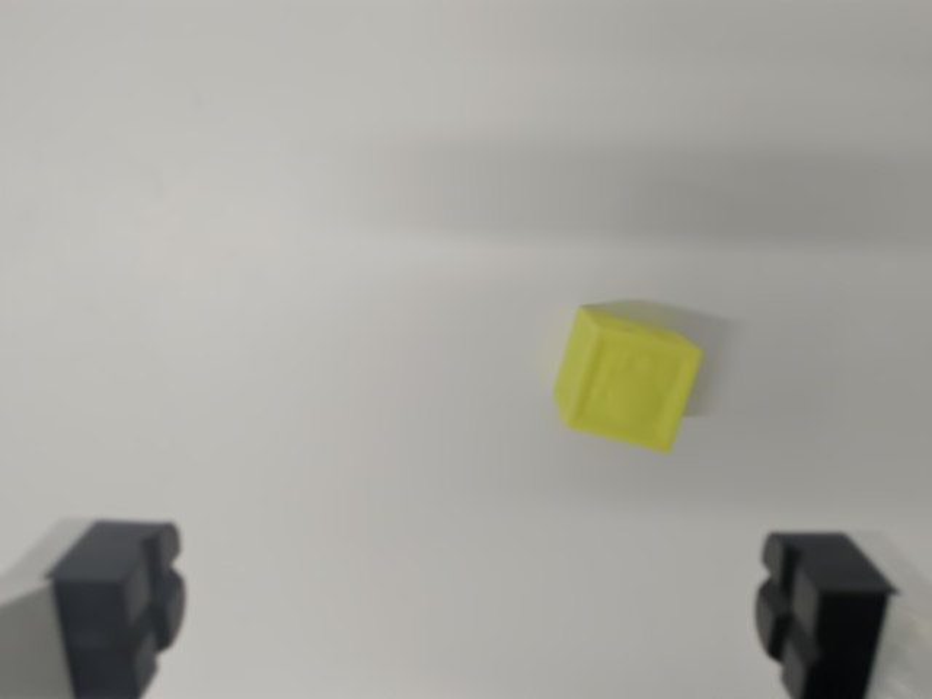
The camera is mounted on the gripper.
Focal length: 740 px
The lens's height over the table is 39.8cm.
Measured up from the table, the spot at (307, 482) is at 0.0cm.
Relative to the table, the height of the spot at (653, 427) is 5.0cm.
